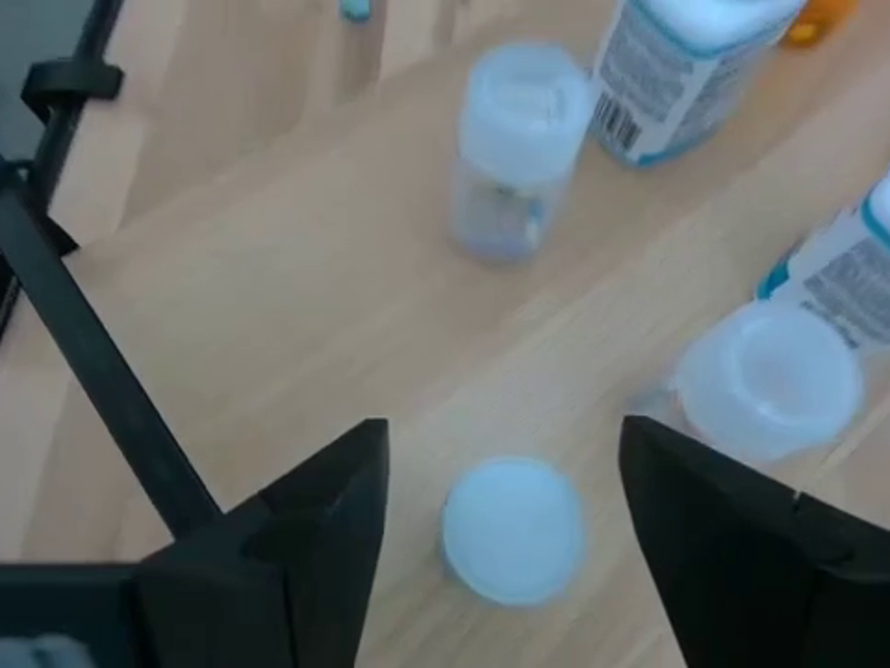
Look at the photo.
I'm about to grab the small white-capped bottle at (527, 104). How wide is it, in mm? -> 29 millimeters.
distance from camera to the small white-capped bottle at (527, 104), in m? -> 0.139 meters.
